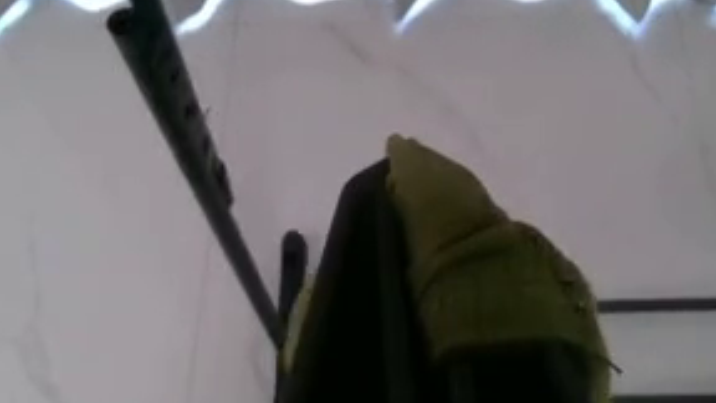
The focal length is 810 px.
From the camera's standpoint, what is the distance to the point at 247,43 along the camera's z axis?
4.948ft

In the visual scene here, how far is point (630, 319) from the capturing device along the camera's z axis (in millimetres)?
1206

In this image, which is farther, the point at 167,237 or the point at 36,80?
the point at 36,80

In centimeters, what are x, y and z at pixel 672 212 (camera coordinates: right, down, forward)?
(50.4, 1.8, 129.1)

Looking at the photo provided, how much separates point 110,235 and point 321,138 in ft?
1.299

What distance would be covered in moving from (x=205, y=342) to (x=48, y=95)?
59.1 cm

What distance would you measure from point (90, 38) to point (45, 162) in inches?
10.85

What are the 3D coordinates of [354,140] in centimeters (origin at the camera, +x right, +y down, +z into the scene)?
(-0.5, -10.6, 139.3)

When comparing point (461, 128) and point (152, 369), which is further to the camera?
point (461, 128)

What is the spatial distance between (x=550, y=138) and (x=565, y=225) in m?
0.169

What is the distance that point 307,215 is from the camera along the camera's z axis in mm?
1330

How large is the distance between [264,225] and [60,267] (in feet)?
1.130

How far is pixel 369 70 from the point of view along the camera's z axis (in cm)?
146.0

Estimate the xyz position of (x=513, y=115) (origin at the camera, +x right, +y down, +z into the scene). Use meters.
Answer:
(0.271, -0.149, 1.399)

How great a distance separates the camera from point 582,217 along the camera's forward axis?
129.6 centimetres

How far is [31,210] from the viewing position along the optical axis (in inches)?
53.61

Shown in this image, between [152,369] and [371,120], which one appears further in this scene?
[371,120]

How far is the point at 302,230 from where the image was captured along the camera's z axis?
1.315 meters

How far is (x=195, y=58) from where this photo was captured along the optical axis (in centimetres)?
149.2

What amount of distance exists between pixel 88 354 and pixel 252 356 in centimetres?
26.0

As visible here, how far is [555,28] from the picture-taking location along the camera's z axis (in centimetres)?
148.0
